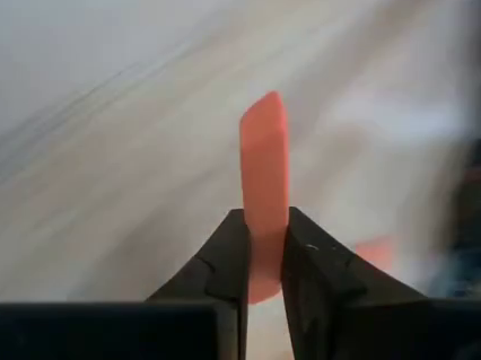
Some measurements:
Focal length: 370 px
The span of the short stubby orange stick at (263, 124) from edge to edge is 0.01 m.
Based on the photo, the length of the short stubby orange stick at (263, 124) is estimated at 0.05 m.
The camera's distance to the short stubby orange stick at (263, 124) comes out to 0.09 m.
